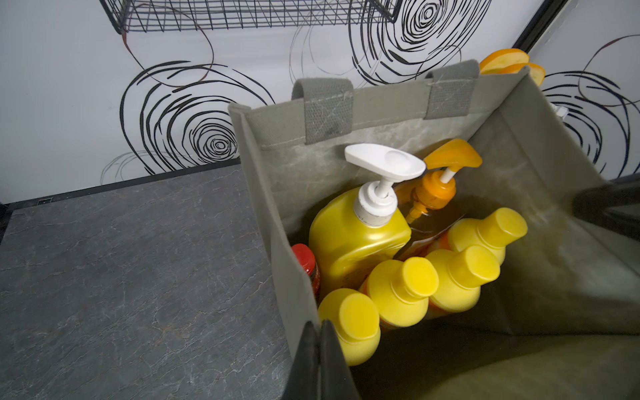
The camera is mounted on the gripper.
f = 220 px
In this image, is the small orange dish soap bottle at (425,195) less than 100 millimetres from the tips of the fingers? No.
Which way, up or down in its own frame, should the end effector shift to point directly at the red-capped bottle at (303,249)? Down.
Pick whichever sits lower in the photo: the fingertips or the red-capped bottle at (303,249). The fingertips.
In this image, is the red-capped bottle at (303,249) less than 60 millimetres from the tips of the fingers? No.
